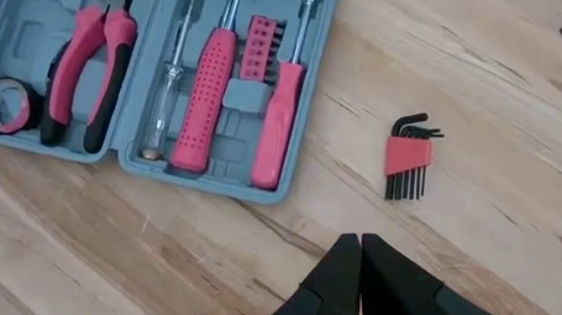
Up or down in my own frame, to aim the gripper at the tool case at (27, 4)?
Up

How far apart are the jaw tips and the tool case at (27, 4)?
35.4 centimetres

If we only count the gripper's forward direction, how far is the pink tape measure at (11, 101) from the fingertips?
19.7 centimetres

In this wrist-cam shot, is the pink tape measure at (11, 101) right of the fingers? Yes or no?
No

